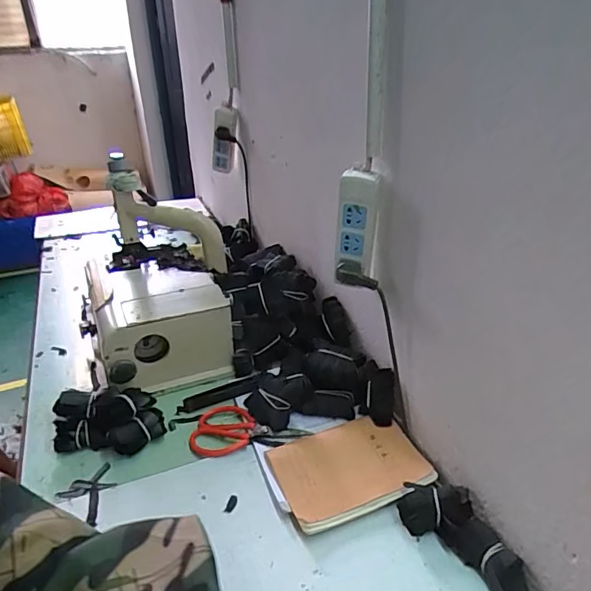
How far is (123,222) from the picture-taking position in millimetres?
962

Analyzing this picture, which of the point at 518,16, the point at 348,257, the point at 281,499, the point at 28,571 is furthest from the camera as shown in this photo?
the point at 348,257

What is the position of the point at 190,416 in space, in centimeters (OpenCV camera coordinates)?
(-17.5, 20.1, 79.9)

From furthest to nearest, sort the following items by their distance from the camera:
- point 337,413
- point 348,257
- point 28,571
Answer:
point 337,413 > point 348,257 > point 28,571

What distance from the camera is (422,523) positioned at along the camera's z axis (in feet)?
1.957

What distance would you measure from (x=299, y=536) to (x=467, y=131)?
52.3cm

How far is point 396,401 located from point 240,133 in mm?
794

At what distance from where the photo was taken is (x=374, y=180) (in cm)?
64.3

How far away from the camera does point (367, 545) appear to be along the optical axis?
0.592m

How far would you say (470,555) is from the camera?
0.568 meters

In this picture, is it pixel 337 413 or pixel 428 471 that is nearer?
pixel 428 471

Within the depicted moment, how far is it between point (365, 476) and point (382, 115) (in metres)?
0.483

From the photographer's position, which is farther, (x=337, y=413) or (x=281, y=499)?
(x=337, y=413)

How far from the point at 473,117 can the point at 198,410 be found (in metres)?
0.595

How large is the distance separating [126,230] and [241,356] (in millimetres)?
350

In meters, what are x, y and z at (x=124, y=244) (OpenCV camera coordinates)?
(-0.343, -0.103, 0.967)

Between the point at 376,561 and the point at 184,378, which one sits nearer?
the point at 376,561

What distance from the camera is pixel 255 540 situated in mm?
600

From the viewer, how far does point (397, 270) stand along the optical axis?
25.78 inches

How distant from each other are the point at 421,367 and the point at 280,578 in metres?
0.319

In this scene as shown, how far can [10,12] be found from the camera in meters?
2.163

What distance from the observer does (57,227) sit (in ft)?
4.675

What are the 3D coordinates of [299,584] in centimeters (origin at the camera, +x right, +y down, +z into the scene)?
(0.4, 33.0, 54.8)
